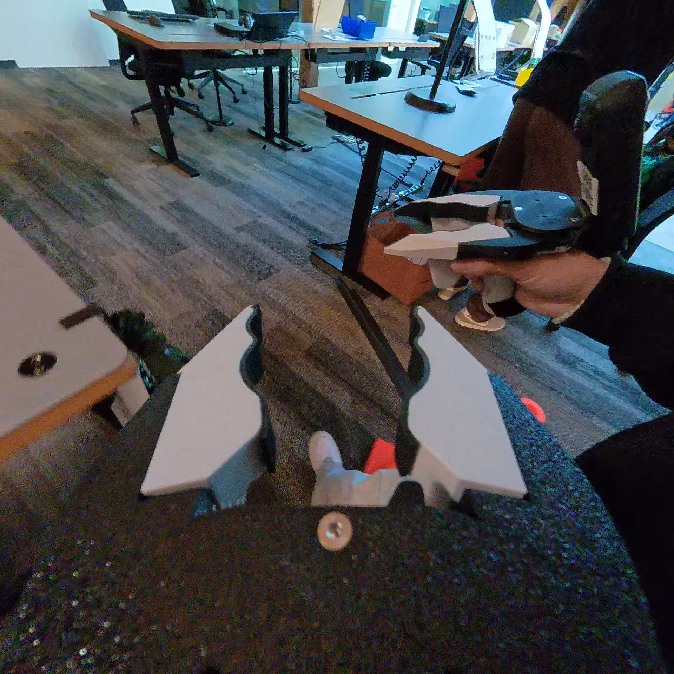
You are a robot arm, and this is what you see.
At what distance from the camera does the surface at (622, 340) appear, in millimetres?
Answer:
That's 264 millimetres.
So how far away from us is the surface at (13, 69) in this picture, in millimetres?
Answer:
Approximately 3029 millimetres.
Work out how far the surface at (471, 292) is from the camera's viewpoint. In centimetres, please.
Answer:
Maybe 179.8 centimetres.
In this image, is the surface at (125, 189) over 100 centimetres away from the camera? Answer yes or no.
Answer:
Yes
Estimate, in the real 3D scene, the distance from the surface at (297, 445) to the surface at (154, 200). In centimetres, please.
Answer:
About 193.5 centimetres, straight-line.
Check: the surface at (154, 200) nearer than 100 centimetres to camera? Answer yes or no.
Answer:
No
